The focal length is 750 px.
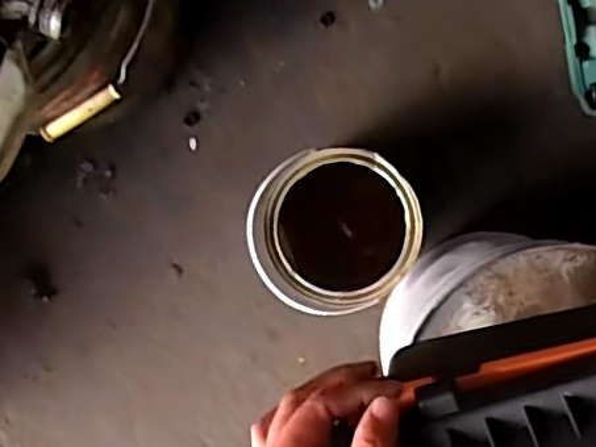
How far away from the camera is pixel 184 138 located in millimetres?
912

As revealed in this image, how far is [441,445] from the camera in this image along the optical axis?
0.369 metres

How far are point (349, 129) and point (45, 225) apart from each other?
38.3cm

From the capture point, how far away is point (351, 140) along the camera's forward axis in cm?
91.9

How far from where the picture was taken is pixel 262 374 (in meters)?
0.932

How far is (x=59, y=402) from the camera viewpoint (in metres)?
0.944

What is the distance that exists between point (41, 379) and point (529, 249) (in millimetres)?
639

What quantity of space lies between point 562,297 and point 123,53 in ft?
1.419

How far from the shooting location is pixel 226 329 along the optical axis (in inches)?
36.81

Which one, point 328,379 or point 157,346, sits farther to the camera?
point 157,346

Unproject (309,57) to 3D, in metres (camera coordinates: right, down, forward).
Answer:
(0.014, -0.201, 0.908)

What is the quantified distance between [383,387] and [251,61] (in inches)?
23.32

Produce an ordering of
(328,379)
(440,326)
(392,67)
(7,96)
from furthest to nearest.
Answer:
(392,67)
(440,326)
(7,96)
(328,379)

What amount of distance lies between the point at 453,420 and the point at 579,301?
0.238 m

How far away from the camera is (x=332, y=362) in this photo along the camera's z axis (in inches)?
36.10

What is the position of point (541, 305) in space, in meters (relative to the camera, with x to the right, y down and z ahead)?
(0.187, 0.063, 0.569)

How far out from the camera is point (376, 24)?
2.930ft

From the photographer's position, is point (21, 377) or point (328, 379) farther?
point (21, 377)

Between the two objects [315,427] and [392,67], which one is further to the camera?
[392,67]

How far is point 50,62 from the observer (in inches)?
21.51

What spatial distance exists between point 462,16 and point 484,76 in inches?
3.00

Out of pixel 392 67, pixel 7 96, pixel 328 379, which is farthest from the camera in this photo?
pixel 392 67

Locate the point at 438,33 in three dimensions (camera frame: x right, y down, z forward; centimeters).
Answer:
(16.8, -22.7, 89.0)
